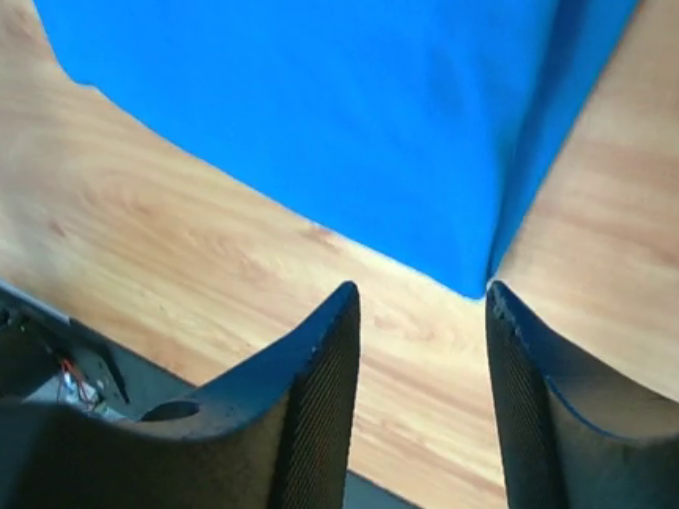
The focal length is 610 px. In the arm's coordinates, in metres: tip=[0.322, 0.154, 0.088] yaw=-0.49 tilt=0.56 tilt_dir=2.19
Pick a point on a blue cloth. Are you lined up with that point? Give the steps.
Blue cloth: pixel (374, 26)
Going straight down, the gripper lands at: (512, 186)
Offset right in the picture ≈ -0.045 m
Offset up in the picture ≈ 0.045 m
Picture right, in the arm's axes = (cos(yaw), sin(yaw)) = (cos(-0.49), sin(-0.49)) = (0.882, -0.471)
Picture up, in the arm's axes = (-sin(yaw), cos(yaw)) = (0.471, 0.882)
Move = offset right * picture right + offset up * picture up = -0.045 * (0.882, -0.471) + 0.045 * (0.471, 0.882) = (-0.018, 0.061) m
New position = tip + move = (0.322, 0.154) + (-0.018, 0.061) = (0.304, 0.215) m
Distance to move = sqrt((-0.018)^2 + 0.061^2) = 0.064 m
Lined up (within 0.02 m)? 0.064 >= 0.02, so no
